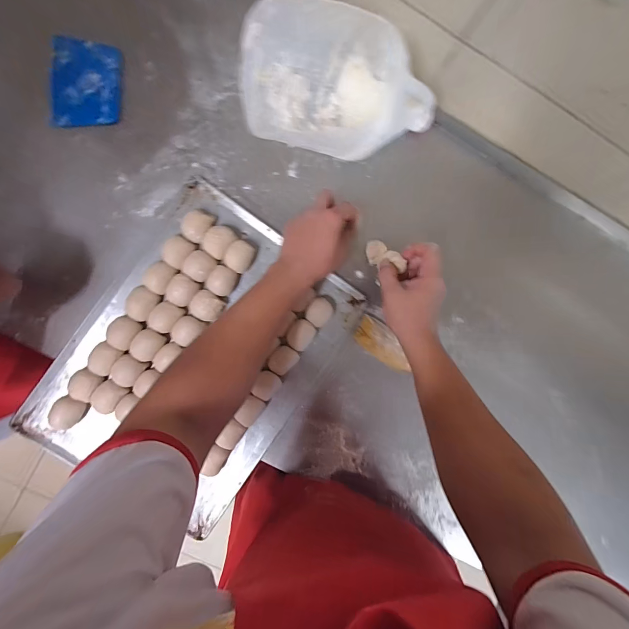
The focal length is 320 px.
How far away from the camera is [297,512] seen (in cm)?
41.7

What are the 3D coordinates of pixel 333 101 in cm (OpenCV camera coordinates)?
(3.0, -33.3, 49.3)

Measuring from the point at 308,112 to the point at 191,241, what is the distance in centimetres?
26.8

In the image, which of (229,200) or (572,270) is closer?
(229,200)

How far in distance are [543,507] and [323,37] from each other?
1.927 ft

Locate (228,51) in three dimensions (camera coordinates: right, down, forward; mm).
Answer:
(-132, -407, 489)

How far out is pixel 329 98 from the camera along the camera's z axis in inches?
19.26

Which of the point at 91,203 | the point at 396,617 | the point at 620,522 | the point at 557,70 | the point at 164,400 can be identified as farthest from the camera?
the point at 620,522

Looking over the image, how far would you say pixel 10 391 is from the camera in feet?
1.773

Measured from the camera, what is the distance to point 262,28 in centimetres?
39.1

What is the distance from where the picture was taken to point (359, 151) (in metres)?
0.423

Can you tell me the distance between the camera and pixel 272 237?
49.5 cm

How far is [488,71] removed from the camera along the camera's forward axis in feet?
1.322

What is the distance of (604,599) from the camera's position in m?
0.216

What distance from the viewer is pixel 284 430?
1.634 feet

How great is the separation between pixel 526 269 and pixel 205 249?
0.537 meters

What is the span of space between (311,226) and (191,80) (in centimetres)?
31.7

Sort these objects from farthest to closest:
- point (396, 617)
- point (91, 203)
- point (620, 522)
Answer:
point (620, 522) > point (91, 203) > point (396, 617)

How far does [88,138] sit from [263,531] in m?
0.605

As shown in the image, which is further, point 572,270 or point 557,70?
point 572,270

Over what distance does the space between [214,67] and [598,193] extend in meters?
0.626

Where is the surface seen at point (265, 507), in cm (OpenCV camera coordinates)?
(-7.1, 27.6, 45.2)

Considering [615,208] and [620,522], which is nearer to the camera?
[615,208]
